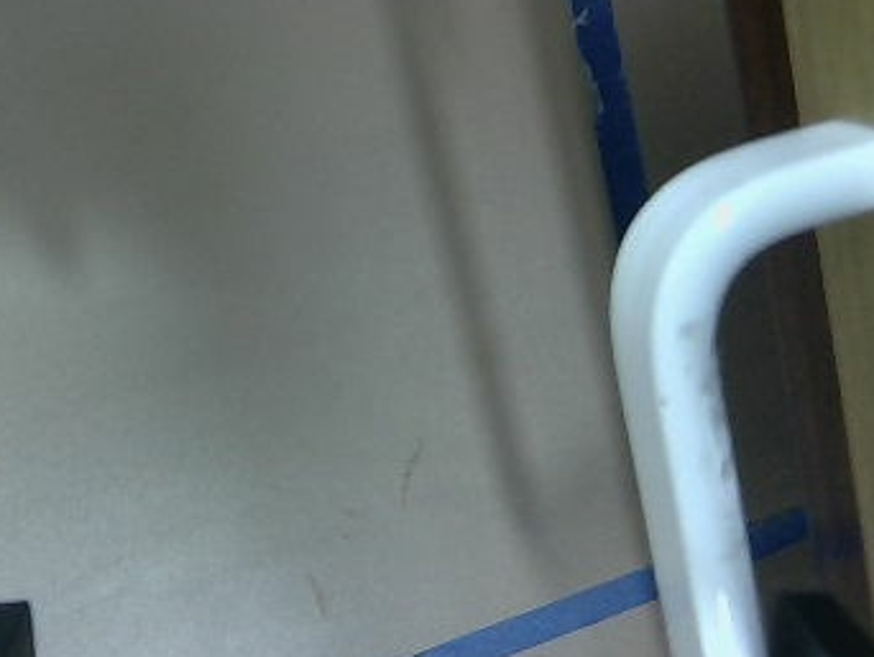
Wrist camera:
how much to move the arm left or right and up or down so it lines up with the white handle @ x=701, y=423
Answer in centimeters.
4.5 to the right / 2.4 up
